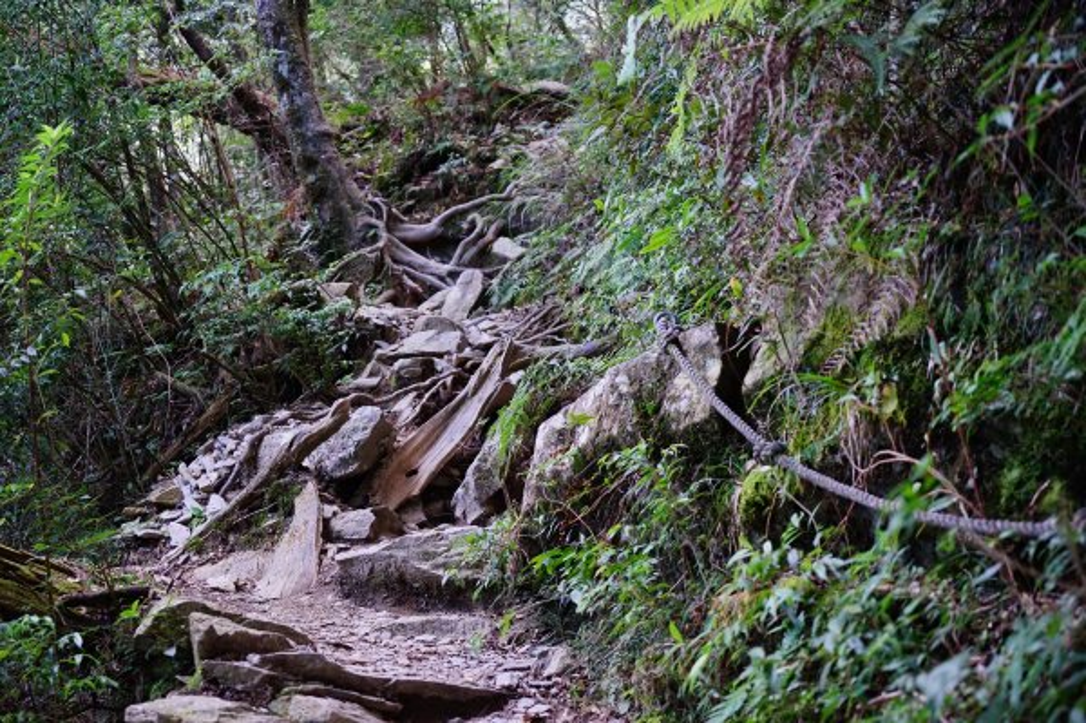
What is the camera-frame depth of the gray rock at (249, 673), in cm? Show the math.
Edges: (200, 673), (287, 679)
Real span across the view ≈ 33.8 cm
Apparent span = √((287 - 200)² + (679 - 673)²) = 87 px
Focal length ≈ 940 px
Distance = focal length · real span / apparent span = 940 · 33.8 / 87 = 365.2 cm
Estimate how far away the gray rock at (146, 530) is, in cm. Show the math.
Edges: (119, 530), (167, 531)
Real span across the view ≈ 34.6 cm
Apparent span = √((167 - 119)² + (531 - 530)²) = 48 px
Distance = focal length · real span / apparent span = 940 · 34.6 / 48 = 677.6 cm
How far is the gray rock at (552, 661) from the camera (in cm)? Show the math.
Edges: (532, 668), (572, 655)
Real span across the view ≈ 18.7 cm
Apparent span = √((572 - 532)² + (668 - 655)²) = 42 px
Distance = focal length · real span / apparent span = 940 · 18.7 / 42 = 418.5 cm
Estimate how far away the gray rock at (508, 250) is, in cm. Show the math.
Edges: (490, 249), (526, 249)
Real span across the view ≈ 35.8 cm
Apparent span = 526 - 490 = 36 px
Distance = focal length · real span / apparent span = 940 · 35.8 / 36 = 934.8 cm
